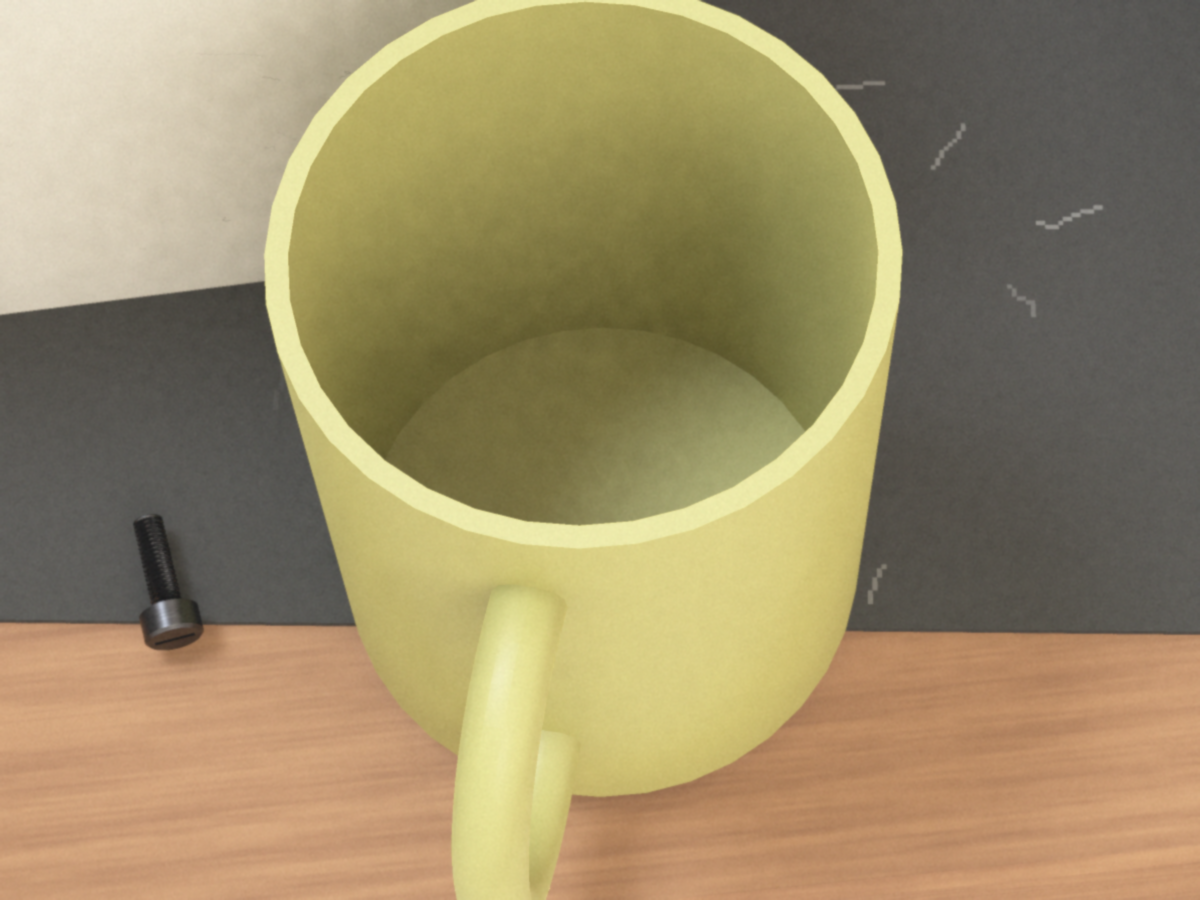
From the camera's point of view, which is nearer: the spot at (103,884) or the spot at (694,20)? the spot at (694,20)
What's the camera depth reading for the mug seen at (581,367)? 476 mm
In terms of distance to the camera, which is greater: the spot at (281,245) or the spot at (242,283)? the spot at (242,283)
Report the depth value at the bolt seen at (167,607). 455 mm
Can you tell if the spot at (362,12) is closer to the camera than the spot at (263,267)? True or false? true
Is distance camera to the spot at (646,502) smaller than 200 mm? True or false? false
